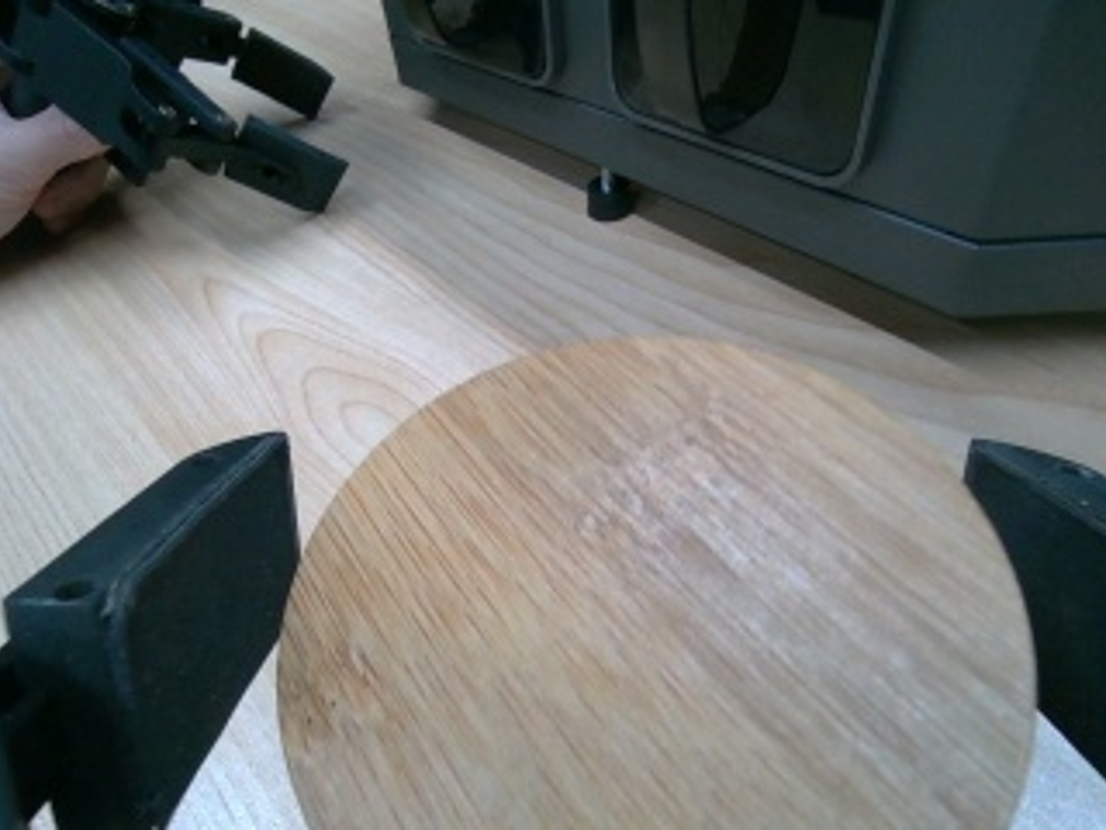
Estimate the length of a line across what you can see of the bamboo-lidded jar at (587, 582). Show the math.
Real span ≈ 6.4 cm
Edge pixels: (298, 582), (1014, 582)
Span in the image = 1014 - 298 = 716 px
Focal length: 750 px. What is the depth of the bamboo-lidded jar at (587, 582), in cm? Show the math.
Depth = focal length * real span / span in the image = 750 * 6.4 / 716 = 6.7 cm
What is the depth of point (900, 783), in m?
0.057
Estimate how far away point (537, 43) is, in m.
0.240
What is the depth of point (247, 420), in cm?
22.2
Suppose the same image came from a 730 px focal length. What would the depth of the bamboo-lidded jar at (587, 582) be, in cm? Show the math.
Depth = focal length * real span / span in the image = 730 * 6.4 / 716 = 6.5 cm
